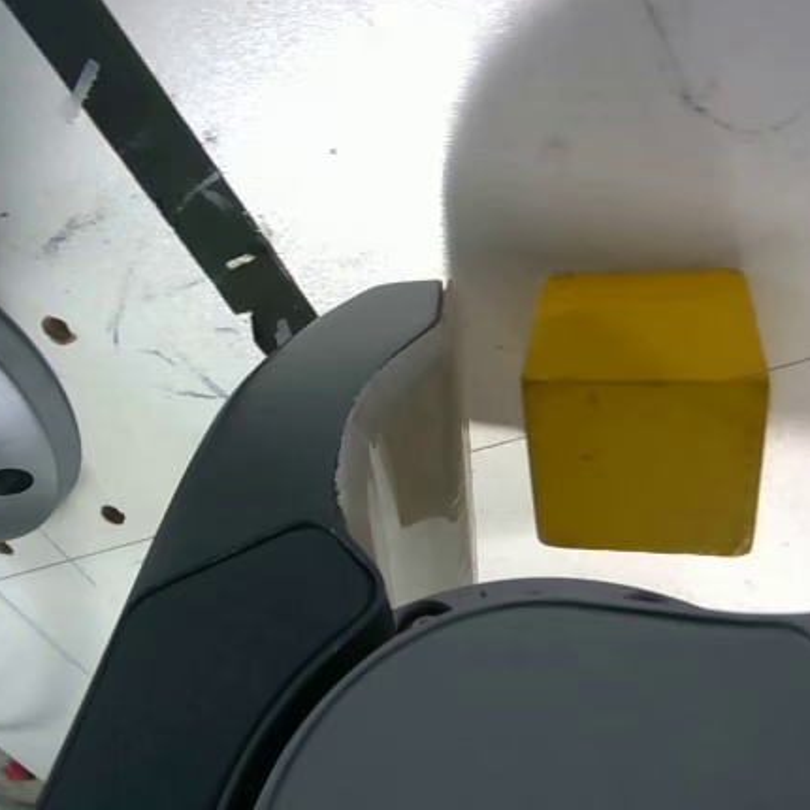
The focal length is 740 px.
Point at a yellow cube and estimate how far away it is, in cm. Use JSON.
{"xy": [647, 409], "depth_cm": 12.3}
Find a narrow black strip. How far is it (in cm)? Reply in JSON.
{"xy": [140, 113], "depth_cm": 15.5}
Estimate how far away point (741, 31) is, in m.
0.124
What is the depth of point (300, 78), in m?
0.144
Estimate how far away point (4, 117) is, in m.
0.162
